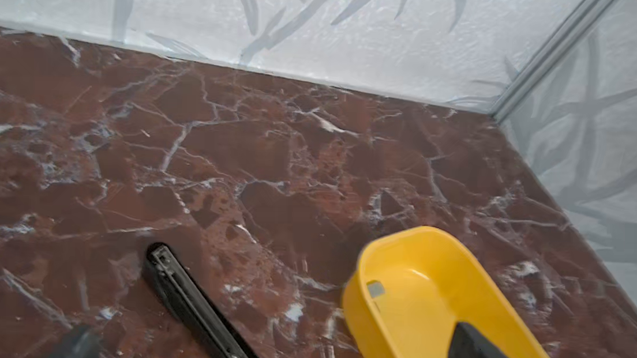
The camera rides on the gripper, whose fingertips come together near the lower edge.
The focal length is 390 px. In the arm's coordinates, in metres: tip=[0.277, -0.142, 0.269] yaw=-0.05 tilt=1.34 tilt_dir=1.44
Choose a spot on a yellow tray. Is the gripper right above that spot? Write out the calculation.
Yellow tray: at (437, 289)
Where the gripper would land: below the picture
Offset right in the picture ~ 0.305 m
Offset up in the picture ~ 0.191 m
Picture right, in the arm's axes = (cos(yaw), sin(yaw)) = (cos(-0.05), sin(-0.05)) = (0.999, -0.050)
Picture up, in the arm's axes = (-sin(yaw), cos(yaw)) = (0.050, 0.999)
Move = offset right * picture right + offset up * picture up = 0.305 * (0.999, -0.050) + 0.191 * (0.050, 0.999) = (0.314, 0.176) m
Goal = tip + move = (0.277, -0.142) + (0.314, 0.176) = (0.591, 0.034) m
Length of the move = sqrt(0.314**2 + 0.176**2) = 0.360 m
Lined up (within 0.02 m)? 0.360 >= 0.02, so no
